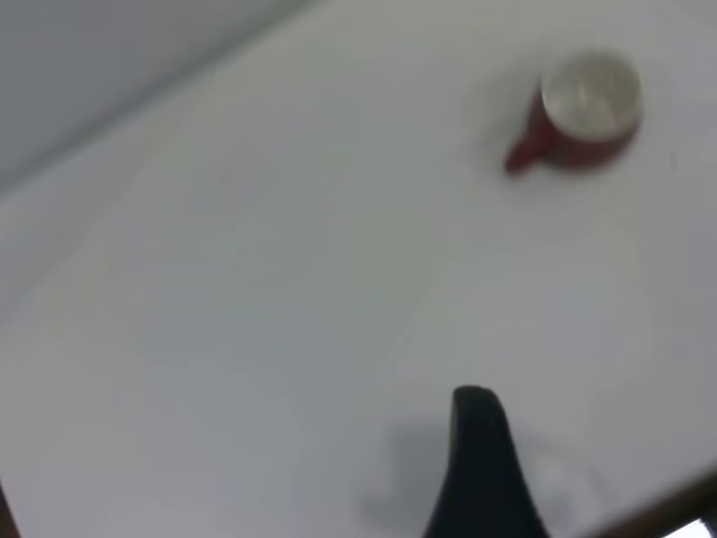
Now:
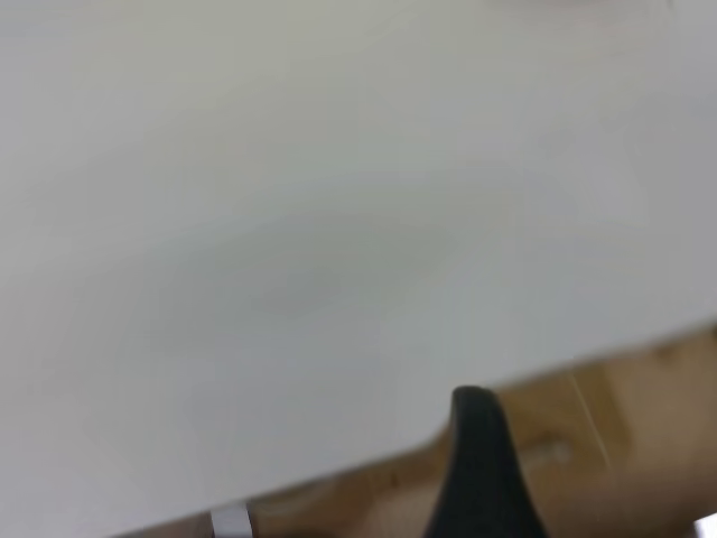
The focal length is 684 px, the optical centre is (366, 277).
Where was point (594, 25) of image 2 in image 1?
[604, 207]
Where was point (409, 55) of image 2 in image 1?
[454, 277]
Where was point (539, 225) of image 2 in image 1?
[604, 406]
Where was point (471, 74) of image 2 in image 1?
[510, 281]
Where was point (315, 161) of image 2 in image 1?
[405, 393]
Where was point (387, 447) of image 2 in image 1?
out of view
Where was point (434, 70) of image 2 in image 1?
[478, 285]
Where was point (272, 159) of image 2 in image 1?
[371, 400]
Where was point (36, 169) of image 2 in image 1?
[194, 457]
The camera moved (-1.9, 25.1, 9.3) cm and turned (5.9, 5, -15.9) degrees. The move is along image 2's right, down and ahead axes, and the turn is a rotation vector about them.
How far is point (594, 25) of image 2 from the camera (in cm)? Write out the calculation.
Same point in image 1: (604, 207)
Lens distortion: small
Corrected for the turn = (604, 207) rotated by (-5.9, -5, 15.9) degrees = (540, 336)
Parallax in y = 336 - 25 = 311 px
Pixels from centre = 336 - 277 = 59 px
Depth = (focal length * move down - pixels from centre * move ahead) / parallax = (684 * 25.1 - 59 * 9.3) / 311 = (17168.4 - 548.7) / 311 = 16619.7 / 311 = 53.4 cm
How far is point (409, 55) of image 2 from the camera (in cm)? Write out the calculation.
Same point in image 1: (454, 277)
Lens distortion: small
Corrected for the turn = (454, 277) rotated by (-5.9, -5, 15.9) degrees = (382, 363)
Parallax in y = 363 - 55 = 308 px
Pixels from centre = 363 - 277 = 86 px
Depth = (focal length * move down - pixels from centre * move ahead) / parallax = (684 * 25.1 - 86 * 9.3) / 308 = (17168.4 - 799.8) / 308 = 16368.6 / 308 = 53.1 cm
